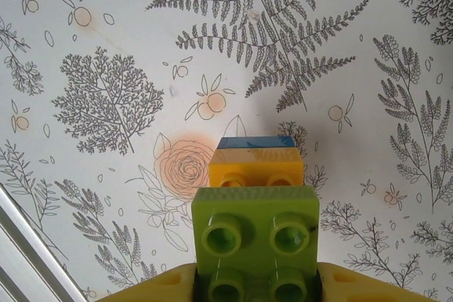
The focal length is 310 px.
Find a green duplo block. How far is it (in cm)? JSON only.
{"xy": [256, 233], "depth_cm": 8.1}
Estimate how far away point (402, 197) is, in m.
0.187
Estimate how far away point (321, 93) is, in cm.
16.8
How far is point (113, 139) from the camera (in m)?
0.179
